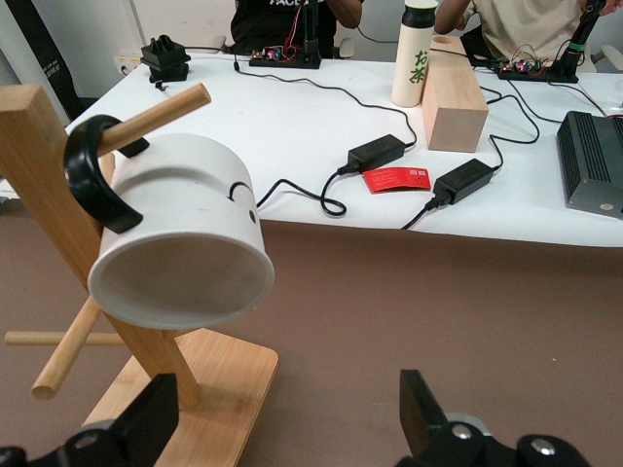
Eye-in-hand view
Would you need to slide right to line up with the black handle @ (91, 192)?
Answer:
no
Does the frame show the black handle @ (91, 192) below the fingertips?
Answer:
no
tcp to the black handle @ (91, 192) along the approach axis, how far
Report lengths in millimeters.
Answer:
roughly 7 mm
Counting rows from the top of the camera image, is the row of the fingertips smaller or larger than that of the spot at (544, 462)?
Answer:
smaller
